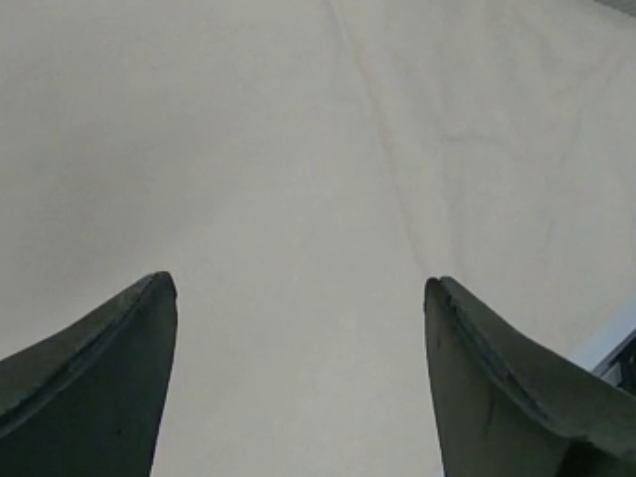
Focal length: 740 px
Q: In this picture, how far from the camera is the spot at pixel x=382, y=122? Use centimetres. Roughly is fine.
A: It's 37 centimetres away.
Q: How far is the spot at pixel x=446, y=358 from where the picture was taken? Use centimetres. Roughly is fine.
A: 13 centimetres or so.
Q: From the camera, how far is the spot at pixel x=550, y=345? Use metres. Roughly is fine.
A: Depth: 0.51 metres.
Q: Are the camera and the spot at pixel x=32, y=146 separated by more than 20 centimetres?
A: Yes.
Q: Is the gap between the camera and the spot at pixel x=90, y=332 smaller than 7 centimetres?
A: No.
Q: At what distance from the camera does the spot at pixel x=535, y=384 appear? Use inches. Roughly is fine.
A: 4 inches or so.
